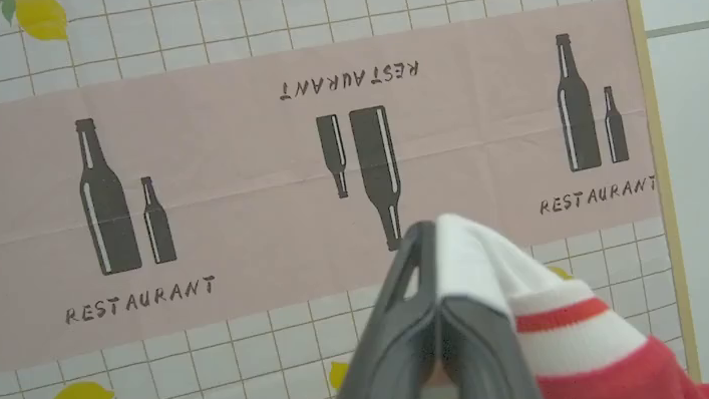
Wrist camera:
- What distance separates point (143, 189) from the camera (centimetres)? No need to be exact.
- Approx. 60 cm
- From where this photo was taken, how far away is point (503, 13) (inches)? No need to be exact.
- Approx. 24 in
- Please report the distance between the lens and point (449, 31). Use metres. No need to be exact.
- Approx. 0.61 m
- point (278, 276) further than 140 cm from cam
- No
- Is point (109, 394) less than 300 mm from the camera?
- No
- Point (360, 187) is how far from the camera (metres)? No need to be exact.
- Approx. 0.61 m
